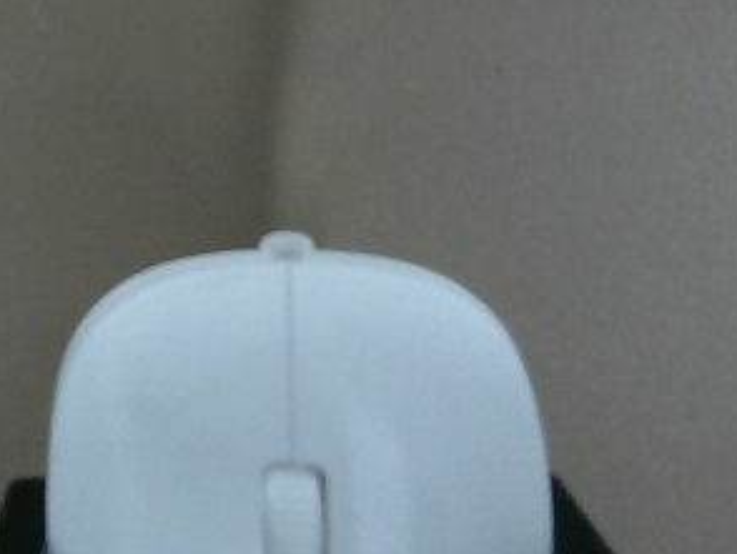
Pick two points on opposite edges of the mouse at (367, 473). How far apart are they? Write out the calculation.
Actual size ≈ 5.4 cm
Edges: (48, 473), (547, 473)
Size in pixels = 547 - 48 = 499 px
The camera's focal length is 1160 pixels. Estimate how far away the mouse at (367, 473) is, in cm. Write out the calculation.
Depth = focal length * actual size / size in pixels = 1160 * 5.4 / 499 = 12.6 cm
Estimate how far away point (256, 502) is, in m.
0.124
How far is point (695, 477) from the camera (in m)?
0.188
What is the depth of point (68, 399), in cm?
12.6
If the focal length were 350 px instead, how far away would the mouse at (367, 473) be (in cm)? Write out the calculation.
Depth = focal length * actual size / size in pixels = 350 * 5.4 / 499 = 3.8 cm
